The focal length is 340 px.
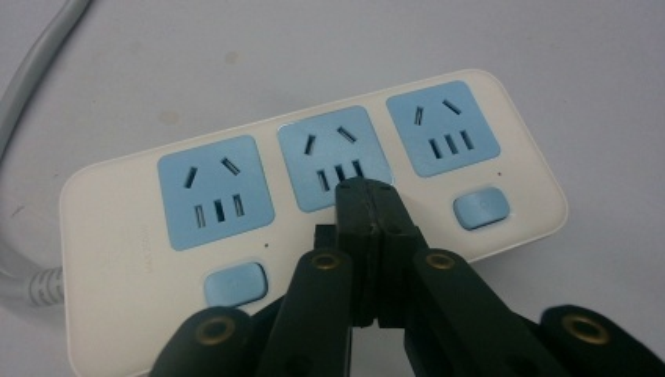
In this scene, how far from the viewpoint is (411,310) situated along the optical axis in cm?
7.1

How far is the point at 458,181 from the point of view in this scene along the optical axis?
11.9cm

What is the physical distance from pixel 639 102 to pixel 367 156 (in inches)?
6.04

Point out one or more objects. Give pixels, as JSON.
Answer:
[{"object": "power strip", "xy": [314, 219]}]

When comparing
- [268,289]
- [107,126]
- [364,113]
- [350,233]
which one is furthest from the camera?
[107,126]

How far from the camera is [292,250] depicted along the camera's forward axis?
10.8cm

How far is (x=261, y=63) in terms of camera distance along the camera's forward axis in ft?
0.556

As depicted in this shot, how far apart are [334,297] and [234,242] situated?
0.185 feet

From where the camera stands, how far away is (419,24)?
18.2cm

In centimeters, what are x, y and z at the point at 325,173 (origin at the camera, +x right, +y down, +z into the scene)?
(-0.2, -0.5, 11.8)

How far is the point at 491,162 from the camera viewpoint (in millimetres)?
122

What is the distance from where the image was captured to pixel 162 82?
6.42 inches

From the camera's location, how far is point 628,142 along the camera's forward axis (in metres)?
0.162

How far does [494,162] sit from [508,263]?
0.046 metres

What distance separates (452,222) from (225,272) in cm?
7.5

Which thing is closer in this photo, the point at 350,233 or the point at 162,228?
the point at 350,233

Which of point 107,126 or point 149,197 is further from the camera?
point 107,126

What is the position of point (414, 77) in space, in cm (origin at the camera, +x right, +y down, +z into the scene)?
(4.1, -5.5, 17.0)
